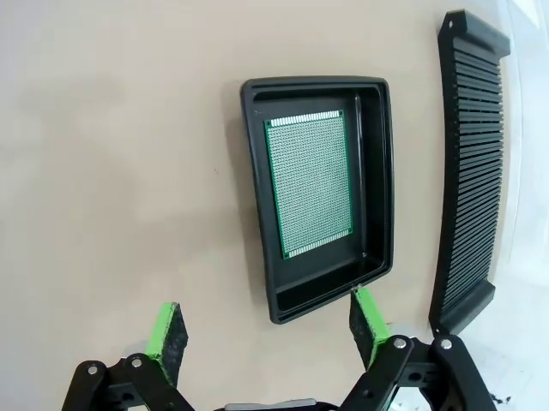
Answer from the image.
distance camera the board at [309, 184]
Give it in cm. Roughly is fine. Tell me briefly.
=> Looks like 25 centimeters.
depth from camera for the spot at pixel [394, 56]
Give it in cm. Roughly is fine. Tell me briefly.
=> Maybe 28 centimeters.
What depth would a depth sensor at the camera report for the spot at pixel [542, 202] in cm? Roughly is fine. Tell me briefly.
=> The depth is 106 centimeters.
